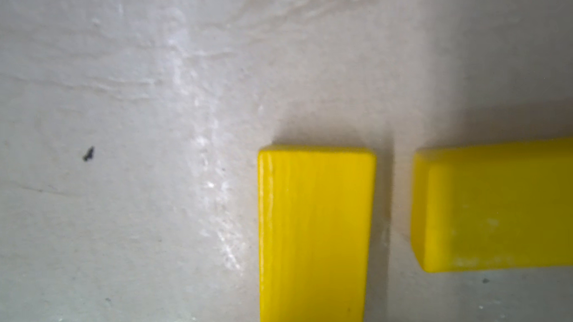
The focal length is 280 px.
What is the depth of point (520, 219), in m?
0.073
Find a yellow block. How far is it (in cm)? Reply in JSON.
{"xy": [314, 184], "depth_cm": 7.1}
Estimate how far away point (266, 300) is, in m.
0.079
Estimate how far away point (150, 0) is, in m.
0.072
